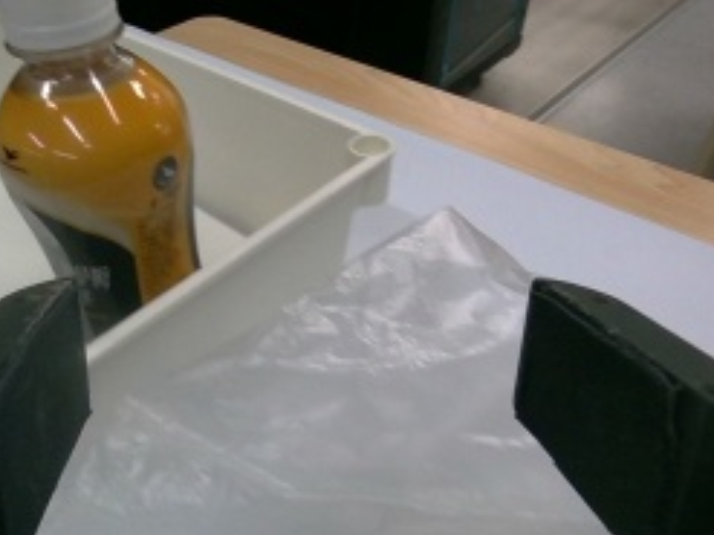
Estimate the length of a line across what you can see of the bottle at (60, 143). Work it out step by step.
Physical span ≈ 5.6 cm
Opposite edges: (0, 177), (170, 83)
Apparent span = √((170 - 0)² + (177 - 83)²) = 194 px
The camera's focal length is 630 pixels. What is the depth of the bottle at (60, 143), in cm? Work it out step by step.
Distance = focal length · physical span / apparent span = 630 · 5.6 / 194 = 18.2 cm
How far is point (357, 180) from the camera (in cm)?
24.3
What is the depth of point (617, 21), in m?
2.233
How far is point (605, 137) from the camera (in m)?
1.690
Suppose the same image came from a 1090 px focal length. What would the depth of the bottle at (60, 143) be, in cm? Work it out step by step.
Distance = focal length · physical span / apparent span = 1090 · 5.6 / 194 = 31.5 cm
